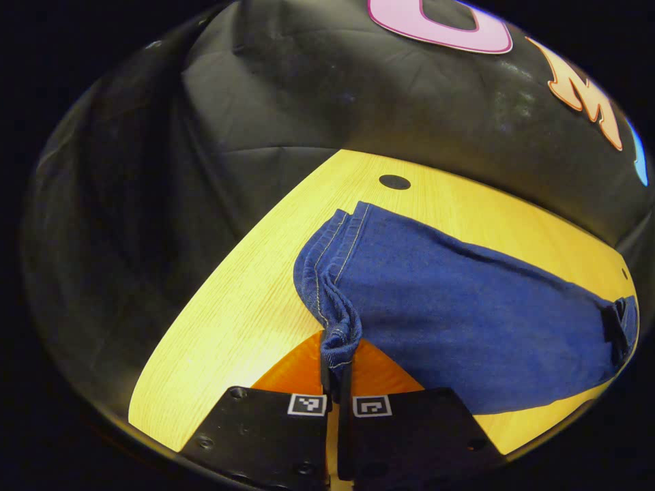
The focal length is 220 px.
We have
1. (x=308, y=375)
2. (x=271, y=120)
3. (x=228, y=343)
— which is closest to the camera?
(x=308, y=375)

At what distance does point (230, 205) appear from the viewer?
0.557m

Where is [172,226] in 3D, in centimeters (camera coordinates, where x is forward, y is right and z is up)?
(44.5, -39.0, 5.7)

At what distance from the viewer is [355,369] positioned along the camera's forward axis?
93 millimetres

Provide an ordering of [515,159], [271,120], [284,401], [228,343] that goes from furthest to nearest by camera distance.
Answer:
[271,120] → [515,159] → [228,343] → [284,401]

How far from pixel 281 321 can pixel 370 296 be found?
73mm

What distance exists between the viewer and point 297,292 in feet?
0.553

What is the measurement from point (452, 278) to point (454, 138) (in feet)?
1.080

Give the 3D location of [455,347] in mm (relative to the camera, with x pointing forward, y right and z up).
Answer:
(128, 96, -88)

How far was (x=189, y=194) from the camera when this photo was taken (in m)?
0.470

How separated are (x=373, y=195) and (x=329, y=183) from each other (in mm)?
69

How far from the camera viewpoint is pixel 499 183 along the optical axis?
1.115 ft

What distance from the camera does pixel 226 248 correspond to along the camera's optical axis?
0.618 m

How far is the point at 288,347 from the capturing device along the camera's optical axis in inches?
5.37

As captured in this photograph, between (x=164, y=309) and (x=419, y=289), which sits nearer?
(x=419, y=289)

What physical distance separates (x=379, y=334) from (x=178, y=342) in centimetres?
16.0

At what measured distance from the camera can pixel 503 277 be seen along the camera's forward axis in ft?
0.569

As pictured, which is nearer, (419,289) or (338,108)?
(419,289)

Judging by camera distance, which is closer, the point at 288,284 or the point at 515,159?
the point at 288,284

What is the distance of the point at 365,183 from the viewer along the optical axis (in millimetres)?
326

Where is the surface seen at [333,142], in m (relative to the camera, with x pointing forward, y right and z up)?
(0.415, 0.011, 0.248)

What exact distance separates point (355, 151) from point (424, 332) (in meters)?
0.416

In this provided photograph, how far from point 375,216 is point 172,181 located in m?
0.486
